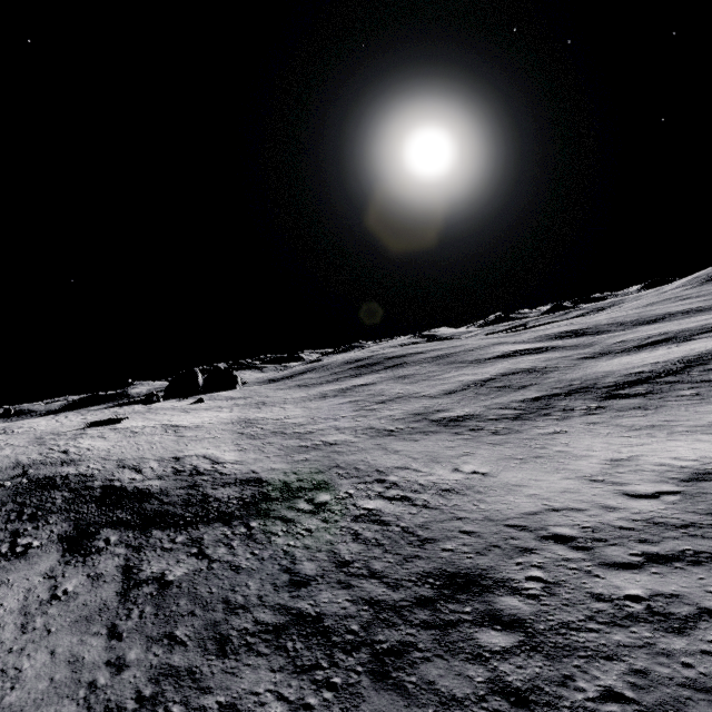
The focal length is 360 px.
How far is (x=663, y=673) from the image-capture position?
814cm

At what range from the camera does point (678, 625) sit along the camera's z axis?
9133mm

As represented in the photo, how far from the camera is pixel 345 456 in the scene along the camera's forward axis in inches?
1107

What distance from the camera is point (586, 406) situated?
2894 centimetres

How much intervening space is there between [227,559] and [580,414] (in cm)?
2637

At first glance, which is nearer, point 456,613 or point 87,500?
point 456,613

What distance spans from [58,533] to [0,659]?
31.5 ft

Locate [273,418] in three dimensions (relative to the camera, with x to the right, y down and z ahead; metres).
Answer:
(-11.19, 8.49, 48.06)

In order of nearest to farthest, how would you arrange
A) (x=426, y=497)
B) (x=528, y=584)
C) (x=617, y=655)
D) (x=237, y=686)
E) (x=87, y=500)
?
(x=617, y=655)
(x=237, y=686)
(x=528, y=584)
(x=426, y=497)
(x=87, y=500)

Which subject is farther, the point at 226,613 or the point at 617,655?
the point at 226,613

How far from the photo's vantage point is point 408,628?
36.8 ft

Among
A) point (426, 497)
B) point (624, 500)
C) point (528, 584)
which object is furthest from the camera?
point (426, 497)

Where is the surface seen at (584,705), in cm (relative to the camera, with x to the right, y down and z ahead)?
(508, 777, 791)

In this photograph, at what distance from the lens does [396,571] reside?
14.0 metres

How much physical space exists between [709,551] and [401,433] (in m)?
21.6

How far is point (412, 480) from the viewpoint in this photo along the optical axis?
2183cm

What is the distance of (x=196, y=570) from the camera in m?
16.8

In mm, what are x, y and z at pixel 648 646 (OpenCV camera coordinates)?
(7223, 7195, 8805)

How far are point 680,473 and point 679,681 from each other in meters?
11.4

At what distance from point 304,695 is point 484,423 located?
2434cm

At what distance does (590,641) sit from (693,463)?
1257 centimetres

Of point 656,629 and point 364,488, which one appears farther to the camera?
point 364,488

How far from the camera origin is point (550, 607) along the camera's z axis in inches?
418
